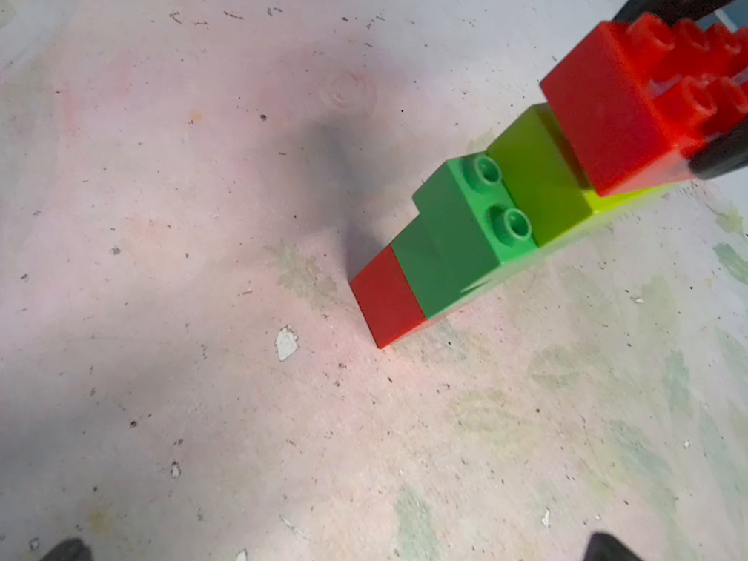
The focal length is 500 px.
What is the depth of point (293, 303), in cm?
21.0
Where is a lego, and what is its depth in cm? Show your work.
Position in the image: (650, 87)
Opposite edges: (597, 25), (705, 144)
Span in the image = sqrt((705 - 597)**2 + (144 - 25)**2) = 161 px
True span ~ 3.1 cm
Distance = focal length * true span / span in the image = 500 * 3.1 / 161 = 9.6 cm
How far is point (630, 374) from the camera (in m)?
0.276
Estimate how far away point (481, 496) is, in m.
0.212
